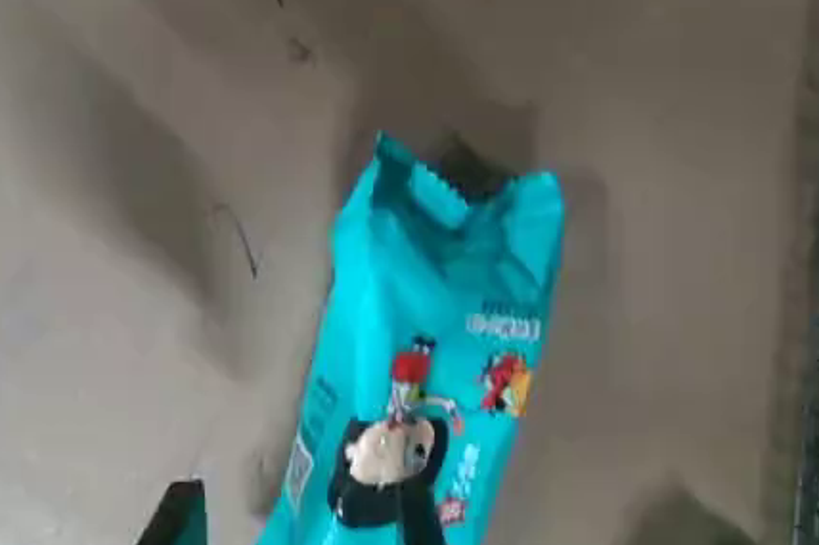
Tell me whether the teal-blue crinkly chip bag seen at column 412, row 433 sits left of the fingers.
[a] Yes [b] No
Answer:
[b]
Tell me how much farther the gripper must advance to line up with the teal-blue crinkly chip bag seen at column 412, row 433. I need it in cm.
Answer:
1.1 cm
